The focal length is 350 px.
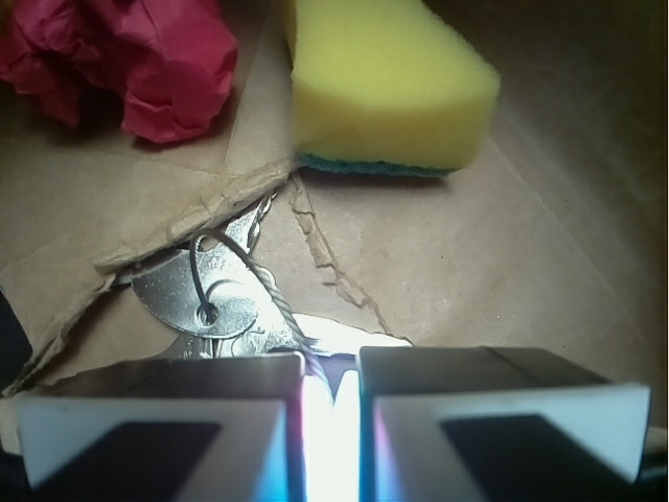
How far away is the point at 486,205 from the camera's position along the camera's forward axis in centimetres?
9.9

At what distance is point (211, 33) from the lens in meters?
0.077

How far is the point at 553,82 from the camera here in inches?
3.76

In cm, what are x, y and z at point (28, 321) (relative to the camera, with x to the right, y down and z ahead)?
(-7.4, 1.6, 8.2)

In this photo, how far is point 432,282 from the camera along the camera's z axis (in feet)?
0.309

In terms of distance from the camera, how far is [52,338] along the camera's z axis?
80 mm

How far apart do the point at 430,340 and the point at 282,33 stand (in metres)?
0.103

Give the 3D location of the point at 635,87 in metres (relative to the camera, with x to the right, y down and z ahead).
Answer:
(0.086, -0.046, 0.083)

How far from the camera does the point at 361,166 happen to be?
8.9 cm

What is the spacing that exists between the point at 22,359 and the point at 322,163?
0.090 meters

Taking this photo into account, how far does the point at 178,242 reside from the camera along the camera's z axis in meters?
0.087

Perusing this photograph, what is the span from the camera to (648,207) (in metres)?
0.090

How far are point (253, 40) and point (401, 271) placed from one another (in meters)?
0.085

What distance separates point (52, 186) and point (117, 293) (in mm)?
36

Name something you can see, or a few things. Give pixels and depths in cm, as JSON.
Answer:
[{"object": "silver keys", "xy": [204, 298], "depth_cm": 8.9}]
